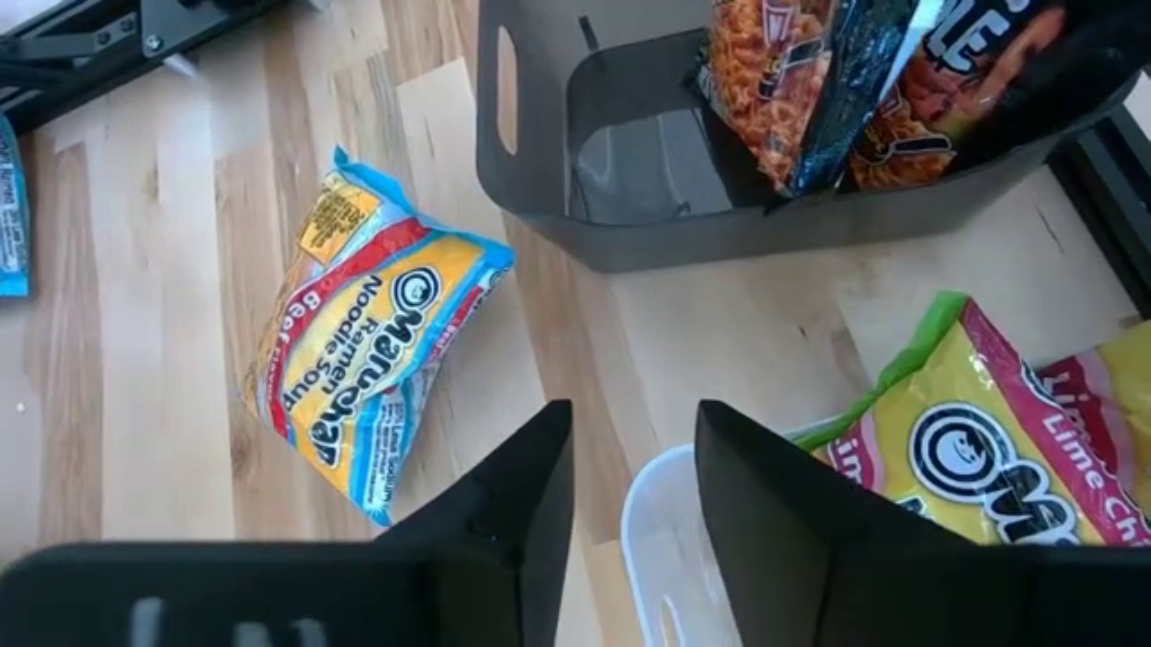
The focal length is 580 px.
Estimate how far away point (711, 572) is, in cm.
22.5
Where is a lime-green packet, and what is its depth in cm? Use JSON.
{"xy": [981, 450], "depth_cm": 13.4}
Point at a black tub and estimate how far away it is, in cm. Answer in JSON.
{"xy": [720, 171], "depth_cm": 26.6}
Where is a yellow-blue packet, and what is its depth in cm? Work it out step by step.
Position in the image: (369, 351)
Opposite edges: (305, 455), (422, 212)
Span in pixels = √((422 - 305)² + (455 - 212)²) = 270 px
Real span ≈ 11.6 cm
Depth = focal length × real span / span in pixels = 580 × 11.6 / 270 = 24.9 cm
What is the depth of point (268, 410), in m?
0.254
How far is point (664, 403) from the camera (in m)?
0.248
